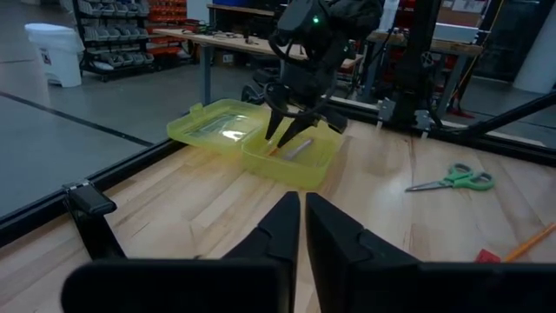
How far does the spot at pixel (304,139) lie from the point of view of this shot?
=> ~57.6cm
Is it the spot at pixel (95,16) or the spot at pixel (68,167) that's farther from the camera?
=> The spot at pixel (95,16)
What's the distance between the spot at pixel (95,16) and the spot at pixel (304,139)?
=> ~402.0cm
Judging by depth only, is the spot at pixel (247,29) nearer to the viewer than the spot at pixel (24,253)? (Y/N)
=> N
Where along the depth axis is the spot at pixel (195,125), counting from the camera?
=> ~53.6cm
